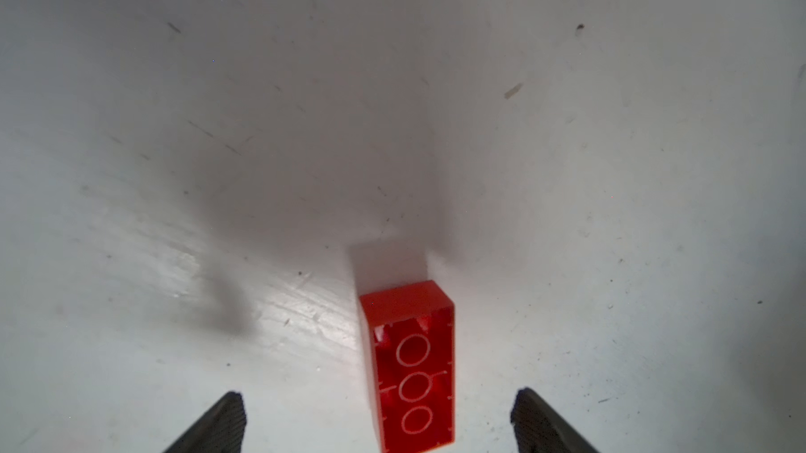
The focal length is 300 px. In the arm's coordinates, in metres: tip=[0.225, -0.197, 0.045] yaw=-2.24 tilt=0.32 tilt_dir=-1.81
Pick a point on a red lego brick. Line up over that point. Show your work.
Red lego brick: pixel (412, 374)
Where the gripper would land: (352, 333)
Offset right in the image ≈ 0.019 m
Offset up in the image ≈ -0.006 m
Image right, in the arm's axes = (cos(yaw), sin(yaw)) = (cos(-2.24), sin(-2.24)) = (-0.620, -0.784)
Image up, in the arm's axes = (-sin(yaw), cos(yaw)) = (0.784, -0.620)
Move = offset right · image right + offset up · image up = 0.019 · (-0.620, -0.784) + (-0.006) · (0.784, -0.620) = (-0.016, -0.011) m
Goal = tip + move = (0.225, -0.197) + (-0.016, -0.011) = (0.209, -0.208) m
Distance to move = √((-0.016)² + (-0.011)²) = 0.019 m
Already lined up (within 0.02 m)? 0.019 < 0.02, so yes
